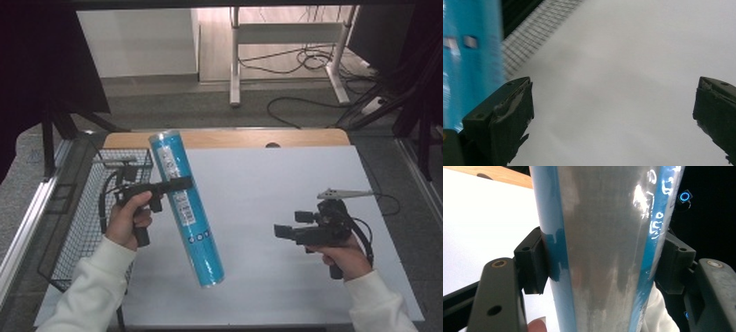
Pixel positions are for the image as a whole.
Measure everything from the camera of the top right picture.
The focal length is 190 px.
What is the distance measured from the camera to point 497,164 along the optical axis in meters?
0.07

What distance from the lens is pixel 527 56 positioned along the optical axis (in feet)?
1.38

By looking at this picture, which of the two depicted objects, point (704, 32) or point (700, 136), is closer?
point (700, 136)

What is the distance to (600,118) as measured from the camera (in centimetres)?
25.1

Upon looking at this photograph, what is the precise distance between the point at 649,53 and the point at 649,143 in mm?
124

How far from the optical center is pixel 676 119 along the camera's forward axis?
20.3cm

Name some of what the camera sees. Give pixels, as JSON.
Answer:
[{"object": "tube", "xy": [464, 49]}]

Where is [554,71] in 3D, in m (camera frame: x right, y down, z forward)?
(-0.063, -0.022, 0.350)

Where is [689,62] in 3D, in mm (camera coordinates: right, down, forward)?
(123, -25, 228)

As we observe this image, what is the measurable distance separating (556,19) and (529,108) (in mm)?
393

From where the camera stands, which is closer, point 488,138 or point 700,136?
point 488,138

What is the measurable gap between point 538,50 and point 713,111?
0.38 m

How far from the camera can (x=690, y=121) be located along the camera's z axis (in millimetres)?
193

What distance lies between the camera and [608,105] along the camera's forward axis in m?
0.26

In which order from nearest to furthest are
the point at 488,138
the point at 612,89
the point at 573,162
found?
1. the point at 488,138
2. the point at 573,162
3. the point at 612,89

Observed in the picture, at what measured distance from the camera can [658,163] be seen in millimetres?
189

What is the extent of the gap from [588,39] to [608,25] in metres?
0.04

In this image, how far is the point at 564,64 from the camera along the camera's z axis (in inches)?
13.63
